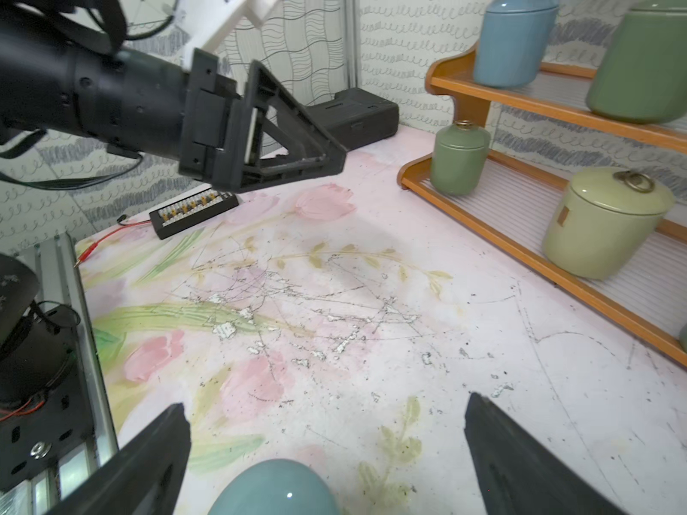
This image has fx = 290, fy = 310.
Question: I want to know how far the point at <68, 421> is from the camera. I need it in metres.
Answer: Around 0.258 m.

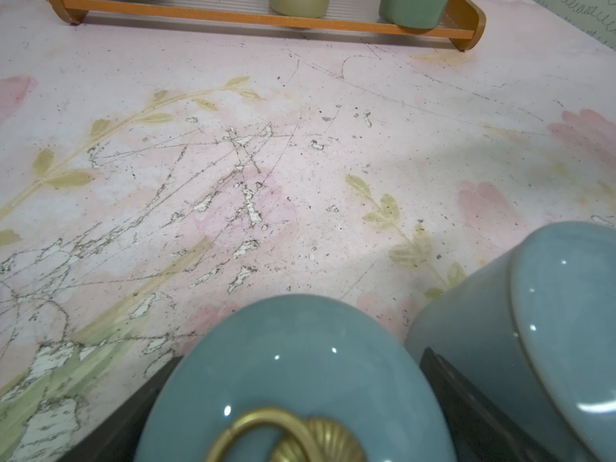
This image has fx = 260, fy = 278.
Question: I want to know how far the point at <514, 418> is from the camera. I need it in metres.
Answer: Around 0.081 m.

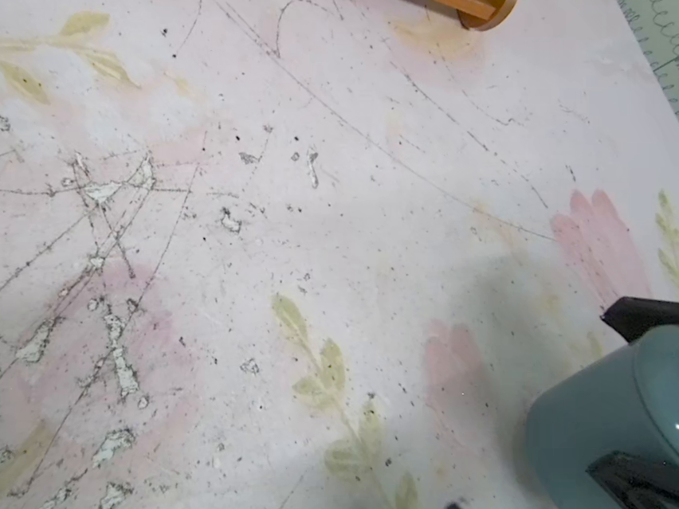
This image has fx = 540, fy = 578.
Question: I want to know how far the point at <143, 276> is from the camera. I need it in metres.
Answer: Around 0.213 m.

